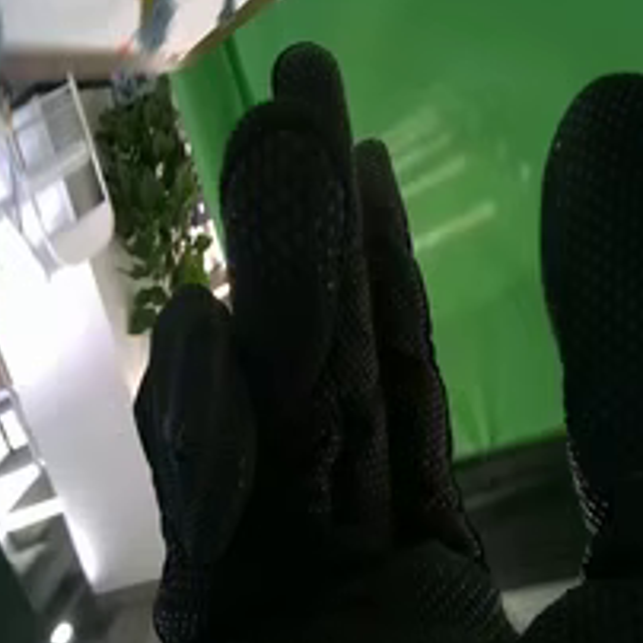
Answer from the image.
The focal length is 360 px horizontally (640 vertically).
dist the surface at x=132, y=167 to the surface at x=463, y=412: 7 ft
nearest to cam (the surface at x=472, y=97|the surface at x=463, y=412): the surface at x=472, y=97
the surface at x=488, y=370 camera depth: 4 ft
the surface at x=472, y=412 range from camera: 4 ft
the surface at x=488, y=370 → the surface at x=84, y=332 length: 9 ft
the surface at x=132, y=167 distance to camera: 8 ft
